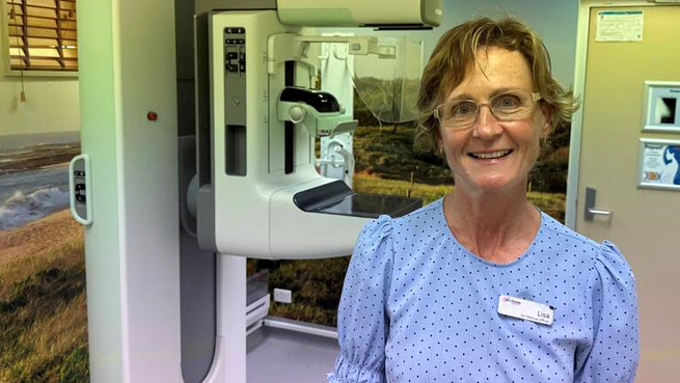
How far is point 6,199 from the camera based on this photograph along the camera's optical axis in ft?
7.72

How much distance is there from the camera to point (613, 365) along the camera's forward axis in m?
1.02

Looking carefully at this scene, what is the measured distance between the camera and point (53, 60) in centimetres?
244

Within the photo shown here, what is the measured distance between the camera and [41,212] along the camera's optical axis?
247 cm

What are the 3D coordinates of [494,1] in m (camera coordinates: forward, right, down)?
(3.31, 0.79, -0.98)

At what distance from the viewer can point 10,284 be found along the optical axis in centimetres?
238

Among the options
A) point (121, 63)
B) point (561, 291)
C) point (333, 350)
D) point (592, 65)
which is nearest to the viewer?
point (561, 291)

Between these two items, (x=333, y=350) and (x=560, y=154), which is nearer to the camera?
(x=560, y=154)

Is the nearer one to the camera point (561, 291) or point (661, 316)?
point (561, 291)

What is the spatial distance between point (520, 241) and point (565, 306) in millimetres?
133

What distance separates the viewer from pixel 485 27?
1.07m

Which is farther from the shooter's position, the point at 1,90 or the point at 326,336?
the point at 326,336

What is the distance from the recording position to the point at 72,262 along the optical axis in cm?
261

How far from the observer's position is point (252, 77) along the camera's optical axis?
6.04 feet

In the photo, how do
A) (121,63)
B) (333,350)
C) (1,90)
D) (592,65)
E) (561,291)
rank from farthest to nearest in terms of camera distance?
(333,350)
(592,65)
(1,90)
(121,63)
(561,291)

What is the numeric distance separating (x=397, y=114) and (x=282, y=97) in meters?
0.52

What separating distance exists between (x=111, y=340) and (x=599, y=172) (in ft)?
7.95

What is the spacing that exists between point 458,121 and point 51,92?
187cm

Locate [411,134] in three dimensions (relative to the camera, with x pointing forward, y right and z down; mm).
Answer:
(3692, 410, -325)

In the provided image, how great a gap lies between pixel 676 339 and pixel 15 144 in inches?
121

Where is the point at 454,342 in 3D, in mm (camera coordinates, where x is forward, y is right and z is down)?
(1050, 187, 246)

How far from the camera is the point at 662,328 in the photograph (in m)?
3.19

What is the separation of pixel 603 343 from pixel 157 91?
1.43m
